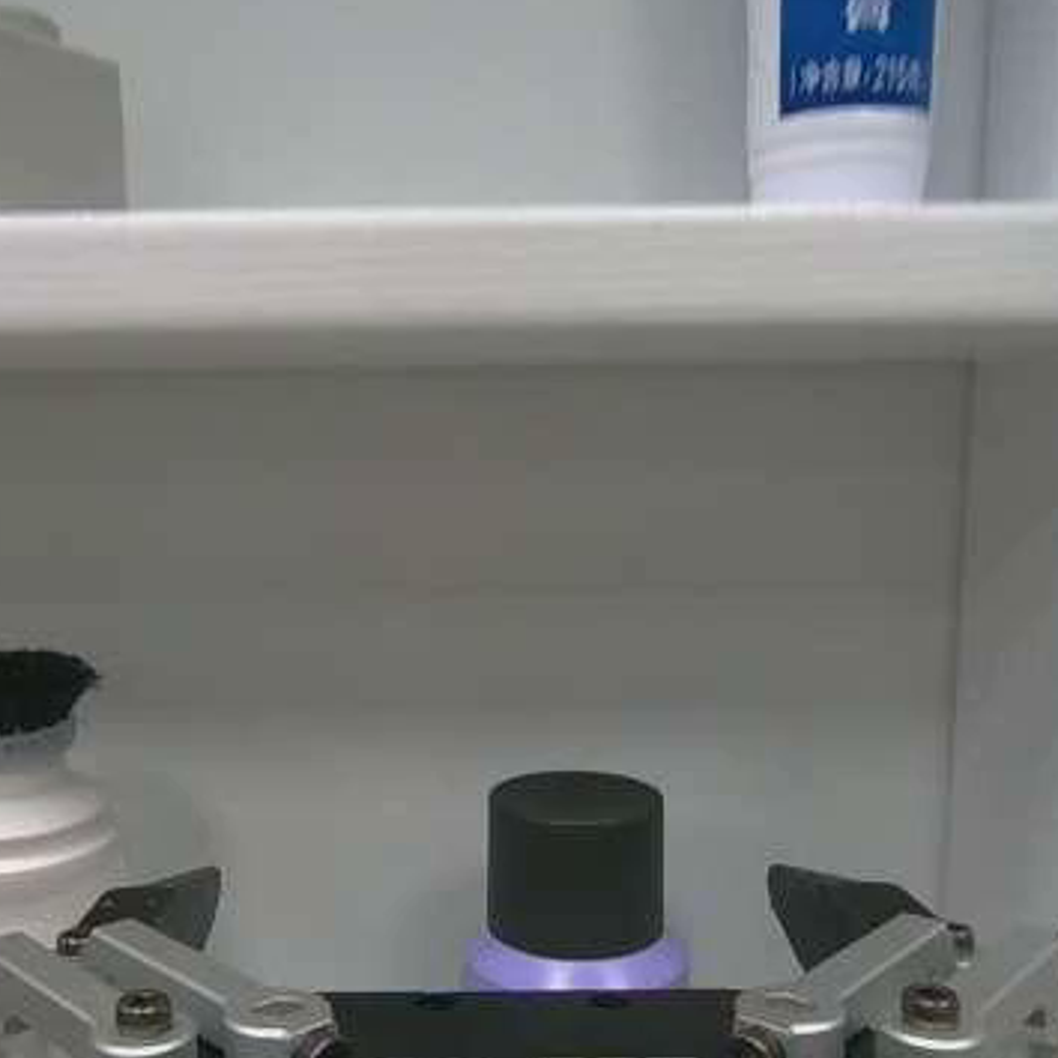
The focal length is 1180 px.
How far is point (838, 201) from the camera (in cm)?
22.1
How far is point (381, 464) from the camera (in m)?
0.270
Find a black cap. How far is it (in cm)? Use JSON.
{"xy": [578, 883], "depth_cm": 21.3}
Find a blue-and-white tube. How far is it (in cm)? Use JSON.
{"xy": [850, 40], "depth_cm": 21.2}
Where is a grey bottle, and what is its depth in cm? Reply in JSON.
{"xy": [4, 112], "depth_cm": 20.5}
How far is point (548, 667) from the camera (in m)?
0.277
